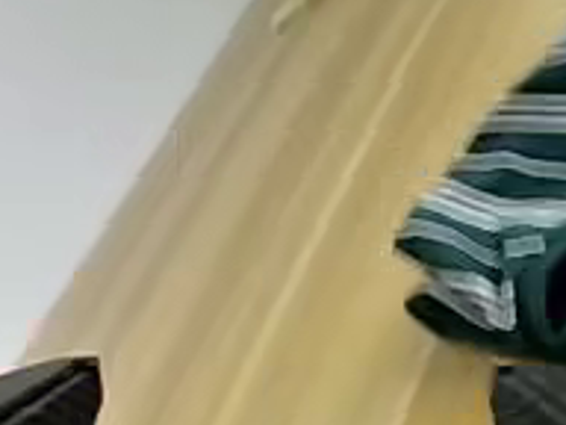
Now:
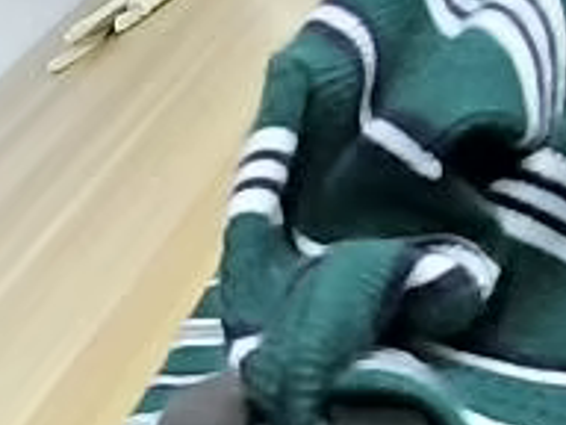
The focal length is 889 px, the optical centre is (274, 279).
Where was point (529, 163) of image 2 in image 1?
moved
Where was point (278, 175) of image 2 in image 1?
moved
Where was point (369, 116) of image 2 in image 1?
moved
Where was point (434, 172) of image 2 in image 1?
moved
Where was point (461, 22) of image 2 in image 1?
out of view
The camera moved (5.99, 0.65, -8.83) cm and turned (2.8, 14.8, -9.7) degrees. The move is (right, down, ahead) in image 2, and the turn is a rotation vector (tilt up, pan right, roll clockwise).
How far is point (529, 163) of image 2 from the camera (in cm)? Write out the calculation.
In image 1: it moved, so can't triangulate
Depth ≈ 11.8 cm
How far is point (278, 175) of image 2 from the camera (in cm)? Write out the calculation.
In image 1: it moved, so can't triangulate
Depth ≈ 10.4 cm
